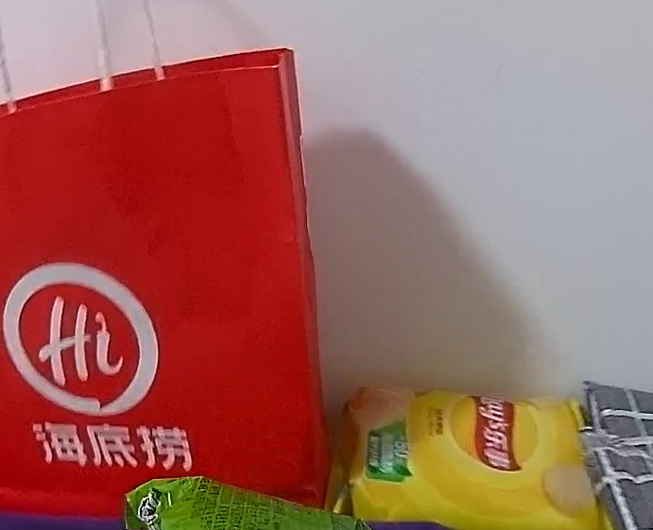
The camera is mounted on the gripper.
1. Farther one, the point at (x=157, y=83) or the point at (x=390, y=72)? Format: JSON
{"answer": "point at (x=390, y=72)"}
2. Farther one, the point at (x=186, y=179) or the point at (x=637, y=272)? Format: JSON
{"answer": "point at (x=637, y=272)"}
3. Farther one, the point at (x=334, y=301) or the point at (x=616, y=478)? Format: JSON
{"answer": "point at (x=334, y=301)"}
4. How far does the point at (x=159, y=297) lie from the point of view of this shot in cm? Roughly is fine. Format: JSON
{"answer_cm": 25}
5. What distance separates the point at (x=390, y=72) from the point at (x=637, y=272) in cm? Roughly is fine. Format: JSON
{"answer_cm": 23}
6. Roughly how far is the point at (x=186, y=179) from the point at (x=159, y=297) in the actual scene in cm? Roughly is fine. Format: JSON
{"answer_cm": 6}
